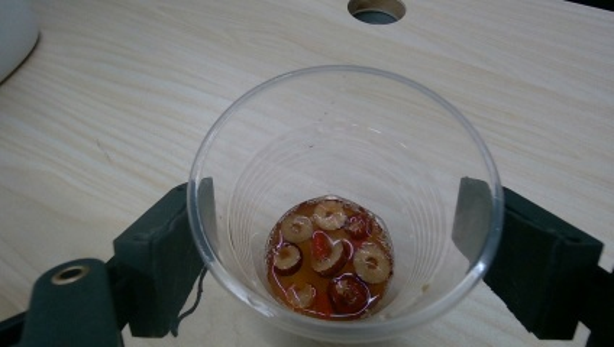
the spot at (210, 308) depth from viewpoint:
14.5 centimeters.
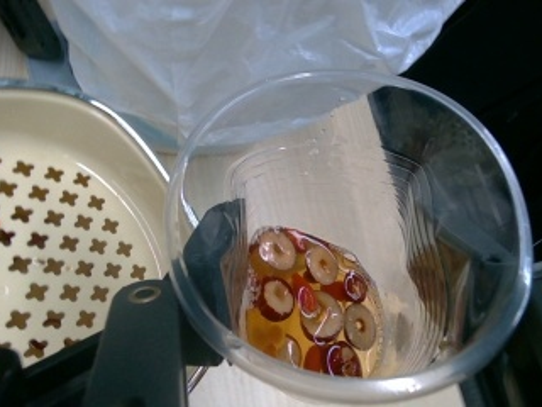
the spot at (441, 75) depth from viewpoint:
151.1 centimeters.
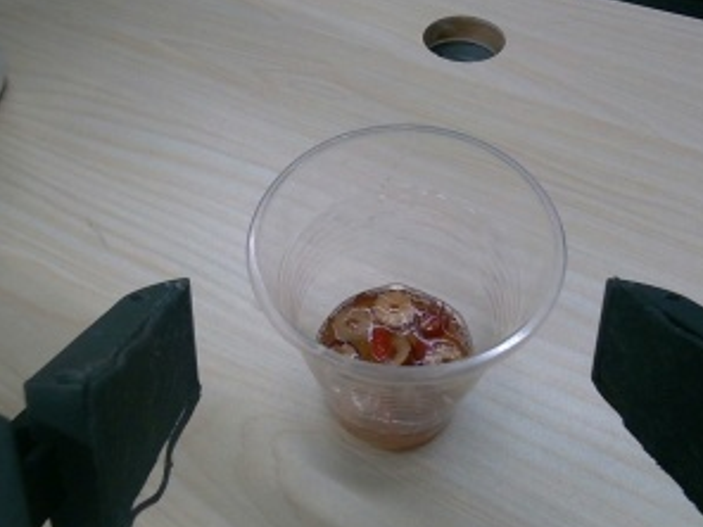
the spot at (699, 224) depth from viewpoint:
23.3 centimeters.
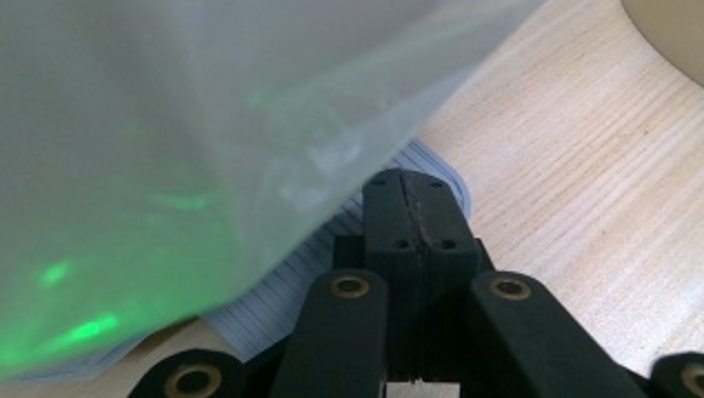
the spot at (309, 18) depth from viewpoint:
17.1 centimeters.
